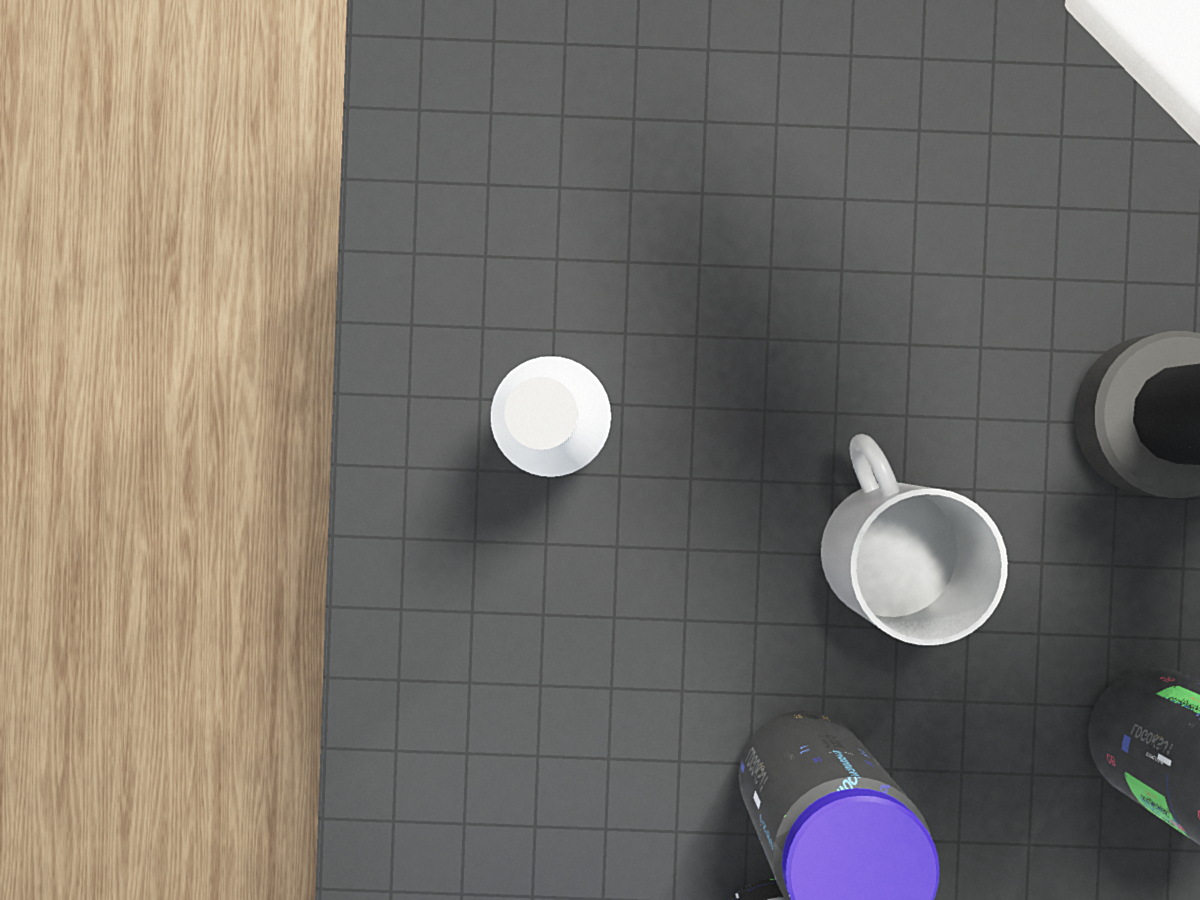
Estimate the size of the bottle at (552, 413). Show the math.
True span ≈ 5.8 cm
Edges: (508, 458), (592, 374)
Apparent span = √((592 - 508)² + (458 - 374)²) = 119 px
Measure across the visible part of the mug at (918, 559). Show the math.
True span ≈ 10.7 cm
Edges: (836, 508), (994, 608)
Apparent span = √((994 - 836)² + (608 - 508)²) = 187 px
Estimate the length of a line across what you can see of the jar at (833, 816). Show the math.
True span ≈ 7.8 cm
Edges: (762, 845), (901, 789)
Apparent span = √((901 - 762)² + (845 - 789)²) = 150 px
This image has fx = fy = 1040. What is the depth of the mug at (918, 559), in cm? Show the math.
Depth = focal length × true span / apparent span = 1040 × 10.7 / 187 = 59.5 cm
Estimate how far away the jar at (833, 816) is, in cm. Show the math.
Depth = focal length × true span / apparent span = 1040 × 7.8 / 150 = 54.1 cm
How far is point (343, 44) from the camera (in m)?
1.510
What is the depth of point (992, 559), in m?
0.597
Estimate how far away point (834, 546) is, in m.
0.625
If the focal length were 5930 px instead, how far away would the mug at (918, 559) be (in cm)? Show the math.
Depth = focal length × true span / apparent span = 5930 × 10.7 / 187 = 339.3 cm
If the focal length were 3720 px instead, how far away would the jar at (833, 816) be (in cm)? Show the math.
Depth = focal length × true span / apparent span = 3720 × 7.8 / 150 = 193.4 cm
